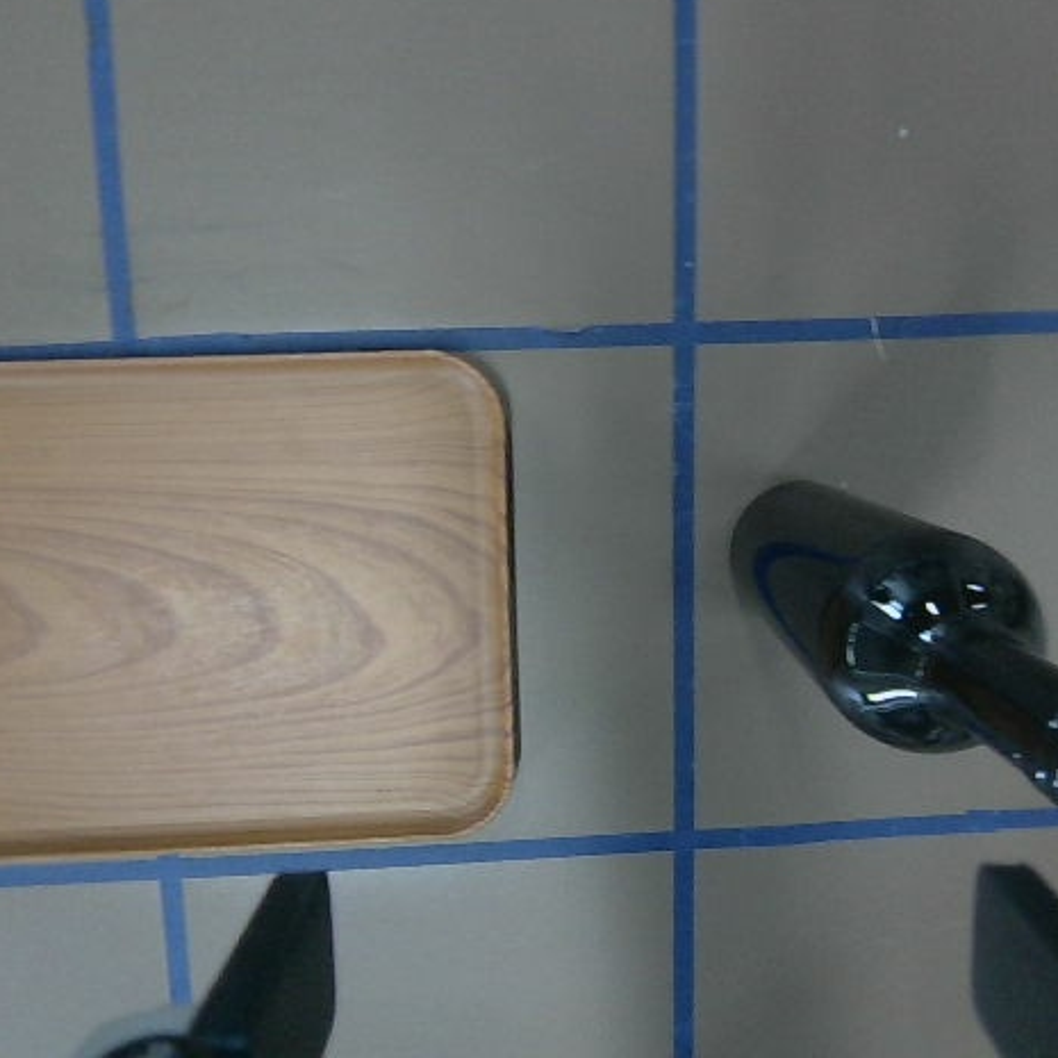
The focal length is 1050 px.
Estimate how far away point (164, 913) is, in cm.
49.6
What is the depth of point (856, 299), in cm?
47.0
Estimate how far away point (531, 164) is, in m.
0.452
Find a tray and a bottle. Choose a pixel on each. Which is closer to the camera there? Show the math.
Tray: pixel (160, 604), depth ≈ 47.1 cm
Bottle: pixel (913, 624), depth ≈ 32.0 cm
Depths: 32.0 < 47.1
Closer: bottle
